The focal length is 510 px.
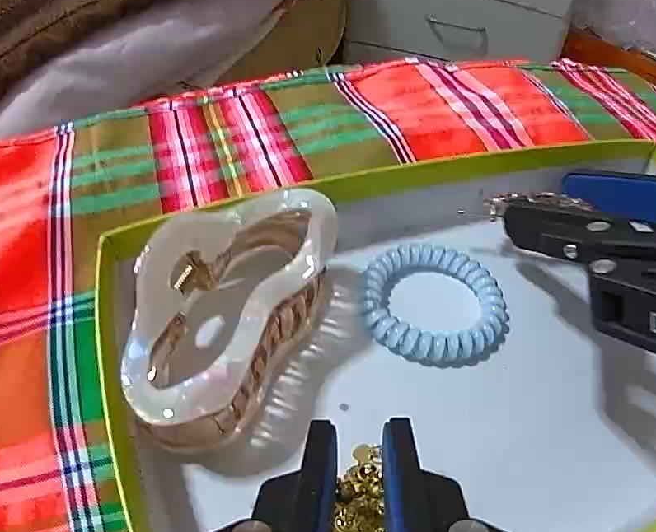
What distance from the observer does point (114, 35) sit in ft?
1.336

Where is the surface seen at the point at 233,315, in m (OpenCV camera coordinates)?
(-0.033, 0.017, 0.174)

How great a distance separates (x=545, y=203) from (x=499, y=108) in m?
0.130

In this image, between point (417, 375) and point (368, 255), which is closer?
point (417, 375)

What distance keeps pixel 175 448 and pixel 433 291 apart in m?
0.109

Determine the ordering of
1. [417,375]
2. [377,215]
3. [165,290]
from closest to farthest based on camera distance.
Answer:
[165,290]
[417,375]
[377,215]

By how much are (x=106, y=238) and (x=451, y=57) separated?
82.7 centimetres

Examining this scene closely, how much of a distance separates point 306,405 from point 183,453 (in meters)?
0.042

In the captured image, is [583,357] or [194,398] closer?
[194,398]

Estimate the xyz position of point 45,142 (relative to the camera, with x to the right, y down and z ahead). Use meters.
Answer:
(-0.153, -0.069, 0.238)

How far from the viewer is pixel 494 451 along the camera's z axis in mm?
148

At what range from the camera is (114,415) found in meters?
0.120

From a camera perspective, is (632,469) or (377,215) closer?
(632,469)

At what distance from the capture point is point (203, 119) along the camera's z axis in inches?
10.17

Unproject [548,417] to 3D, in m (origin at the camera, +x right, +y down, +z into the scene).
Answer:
(0.075, 0.051, 0.156)

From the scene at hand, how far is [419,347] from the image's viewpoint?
0.548 ft

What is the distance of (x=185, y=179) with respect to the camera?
0.733ft

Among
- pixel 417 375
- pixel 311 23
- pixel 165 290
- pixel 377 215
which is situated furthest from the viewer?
pixel 311 23

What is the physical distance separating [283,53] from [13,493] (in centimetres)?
69.8

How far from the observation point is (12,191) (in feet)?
0.690

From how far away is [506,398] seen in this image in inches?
6.33

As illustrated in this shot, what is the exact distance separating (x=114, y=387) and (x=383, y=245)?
120mm

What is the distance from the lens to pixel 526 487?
0.139 meters
